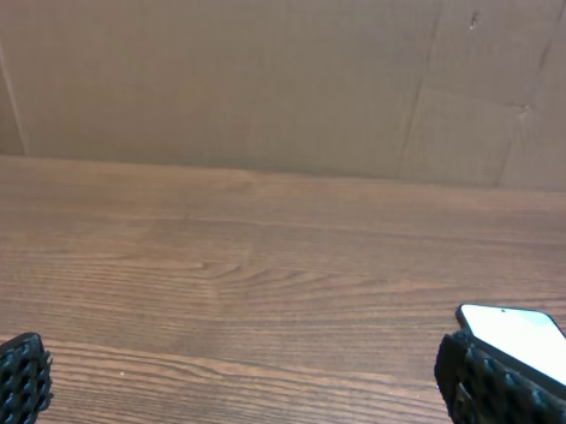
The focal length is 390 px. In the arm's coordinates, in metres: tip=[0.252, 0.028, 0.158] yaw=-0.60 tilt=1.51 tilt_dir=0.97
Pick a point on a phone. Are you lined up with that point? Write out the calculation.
Phone: at (520, 330)
Spot straight below the gripper: below the picture
Gap right in the picture ≈ 0.242 m
Gap up in the picture ≈ 0.167 m
Picture right, in the arm's axes = (cos(yaw), sin(yaw)) = (cos(-0.60), sin(-0.60)) = (0.825, -0.565)
Picture up, in the arm's axes = (-sin(yaw), cos(yaw)) = (0.565, 0.825)
Move = gap right × picture right + gap up × picture up = 0.242 × (0.825, -0.565) + 0.167 × (0.565, 0.825) = (0.294, 0.001) m
Target = tip + move = (0.252, 0.028) + (0.294, 0.001) = (0.546, 0.029) m
Distance to move = √(0.294² + 0.001²) = 0.294 m
Lined up (within 0.02 m)? 0.294 ≥ 0.02, so no
